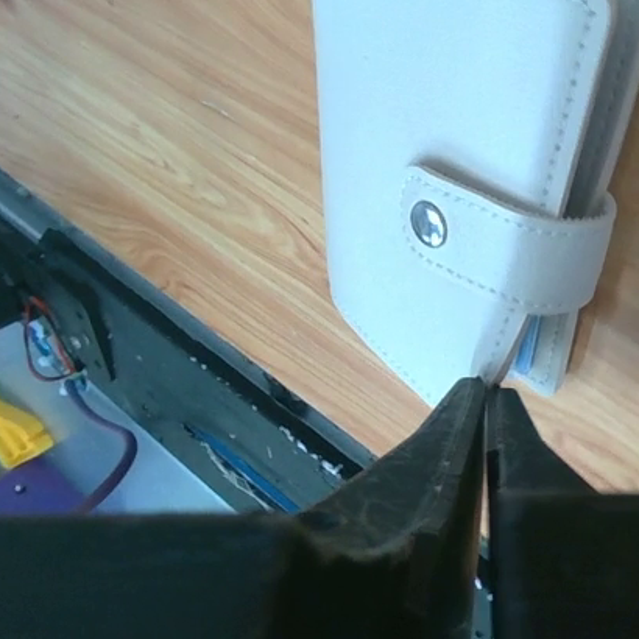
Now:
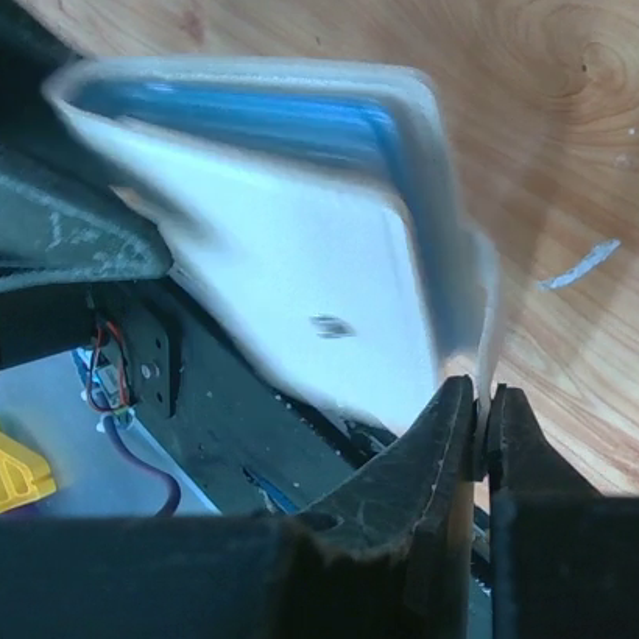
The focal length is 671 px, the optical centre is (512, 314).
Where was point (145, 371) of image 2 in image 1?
[75, 342]
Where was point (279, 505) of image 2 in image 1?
[224, 458]
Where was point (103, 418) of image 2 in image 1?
[63, 382]
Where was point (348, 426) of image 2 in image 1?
[266, 379]
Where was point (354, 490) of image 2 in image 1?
on the gripper
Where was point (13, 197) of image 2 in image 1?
out of view
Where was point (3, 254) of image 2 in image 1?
out of view
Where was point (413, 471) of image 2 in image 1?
on the gripper
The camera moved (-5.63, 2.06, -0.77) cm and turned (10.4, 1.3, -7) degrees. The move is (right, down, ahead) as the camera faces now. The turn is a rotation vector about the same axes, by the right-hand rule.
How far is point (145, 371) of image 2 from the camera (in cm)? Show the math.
Same point in image 1: (75, 342)
Lens distortion: small
Corrected for the turn = (75, 342) rotated by (-10.4, -1.3, 7) degrees = (37, 410)
Shift in x = 37 - 145 = -108 px
Pixels from centre = 37 - 512 = -475 px
Depth = (focal length * move right - pixels from centre * move ahead) / shift = (671 * (-5.63) - (-475) * (-0.77)) / (-108) = (-3777.73 - 365.75) / (-108) = -4143.48 / (-108) = 38.4 cm
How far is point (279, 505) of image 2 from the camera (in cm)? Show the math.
Same point in image 1: (224, 458)
Lens distortion: small
Corrected for the turn = (224, 458) rotated by (-10.4, -1.3, 7) degrees = (166, 553)
Shift in x = 166 - 279 = -113 px
Pixels from centre = 166 - 512 = -346 px
Depth = (focal length * move right - pixels from centre * move ahead) / shift = (671 * (-5.63) - (-346) * (-0.77)) / (-113) = (-3777.73 - 266.42) / (-113) = -4044.15 / (-113) = 35.8 cm
